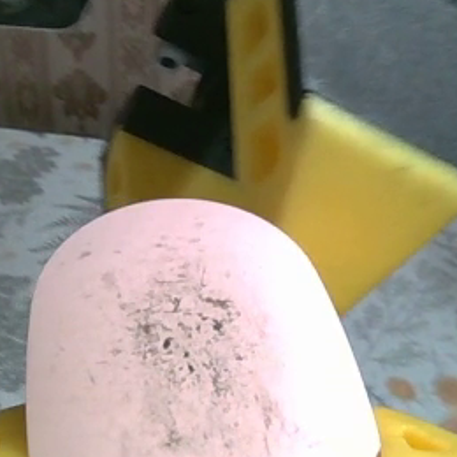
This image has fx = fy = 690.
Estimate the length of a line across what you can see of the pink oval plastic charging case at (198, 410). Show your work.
Physical size ≈ 3.9 cm
Opposite edges: (27, 410), (369, 410)
Size in the image = 369 - 27 = 342 px
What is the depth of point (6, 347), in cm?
52.5
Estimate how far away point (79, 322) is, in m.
0.08
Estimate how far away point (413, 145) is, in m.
0.11
